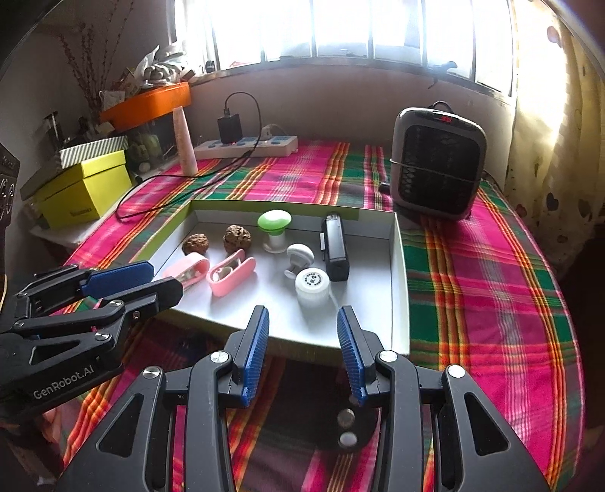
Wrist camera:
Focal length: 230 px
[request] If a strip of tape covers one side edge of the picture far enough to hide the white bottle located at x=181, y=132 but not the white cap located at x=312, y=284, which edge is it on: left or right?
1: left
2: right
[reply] 1: left
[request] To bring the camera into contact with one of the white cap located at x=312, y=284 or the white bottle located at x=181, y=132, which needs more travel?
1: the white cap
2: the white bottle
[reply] 2: the white bottle
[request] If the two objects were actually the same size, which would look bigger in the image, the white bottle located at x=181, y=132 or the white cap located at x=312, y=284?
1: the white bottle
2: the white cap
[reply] 2: the white cap
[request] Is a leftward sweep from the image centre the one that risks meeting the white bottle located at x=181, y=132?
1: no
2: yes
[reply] 2: yes
